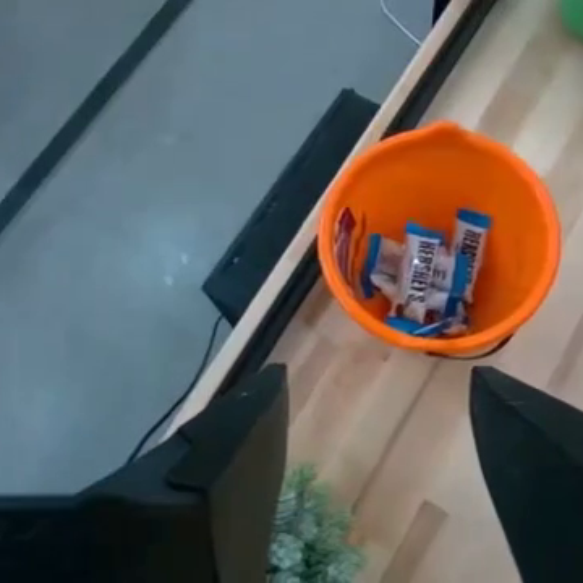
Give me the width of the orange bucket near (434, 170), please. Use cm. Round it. Approximately 17 cm
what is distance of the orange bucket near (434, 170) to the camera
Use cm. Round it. Approximately 42 cm
